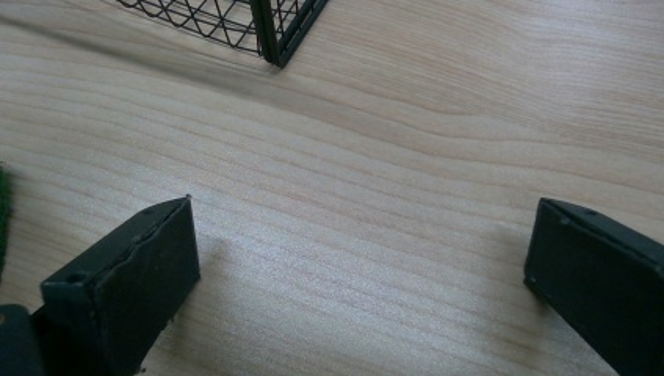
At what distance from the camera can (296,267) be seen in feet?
0.317

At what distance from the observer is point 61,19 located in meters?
0.145

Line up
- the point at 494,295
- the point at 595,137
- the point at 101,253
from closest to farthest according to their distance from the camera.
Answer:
the point at 101,253 → the point at 494,295 → the point at 595,137

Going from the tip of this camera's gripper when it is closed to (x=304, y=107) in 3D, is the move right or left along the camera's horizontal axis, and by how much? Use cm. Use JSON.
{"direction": "left", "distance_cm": 1.8}

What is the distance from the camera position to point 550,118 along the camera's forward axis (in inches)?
4.72

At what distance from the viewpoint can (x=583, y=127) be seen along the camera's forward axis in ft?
0.387

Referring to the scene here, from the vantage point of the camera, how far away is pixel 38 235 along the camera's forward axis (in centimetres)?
10.1

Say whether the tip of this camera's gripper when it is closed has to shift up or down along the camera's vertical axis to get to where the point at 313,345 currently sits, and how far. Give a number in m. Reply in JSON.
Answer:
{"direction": "down", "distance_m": 0.034}

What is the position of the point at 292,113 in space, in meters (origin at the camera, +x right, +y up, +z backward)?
(-0.014, 0.026, -0.121)

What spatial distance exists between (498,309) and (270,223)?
0.068 meters

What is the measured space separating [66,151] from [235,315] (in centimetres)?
8.3

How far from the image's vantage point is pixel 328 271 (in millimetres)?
96

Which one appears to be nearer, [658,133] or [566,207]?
[566,207]

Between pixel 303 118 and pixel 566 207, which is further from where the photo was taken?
pixel 303 118

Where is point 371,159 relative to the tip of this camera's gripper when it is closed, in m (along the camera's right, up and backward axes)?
(0.005, 0.016, 0.000)

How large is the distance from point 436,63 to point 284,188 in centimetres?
7.8

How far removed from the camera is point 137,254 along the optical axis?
0.061 m

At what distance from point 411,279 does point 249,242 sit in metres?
0.047

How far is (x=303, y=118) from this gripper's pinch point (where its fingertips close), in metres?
0.037

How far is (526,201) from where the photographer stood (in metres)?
0.105

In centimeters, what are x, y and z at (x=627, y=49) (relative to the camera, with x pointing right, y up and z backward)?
(11.8, 5.5, -13.5)

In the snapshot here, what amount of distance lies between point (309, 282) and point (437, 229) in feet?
0.134

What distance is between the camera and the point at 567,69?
5.13 inches

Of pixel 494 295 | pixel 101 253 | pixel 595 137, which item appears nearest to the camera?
pixel 101 253

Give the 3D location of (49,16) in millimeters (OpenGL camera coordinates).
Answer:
(-121, 74, -146)

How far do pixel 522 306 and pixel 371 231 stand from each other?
0.045 meters
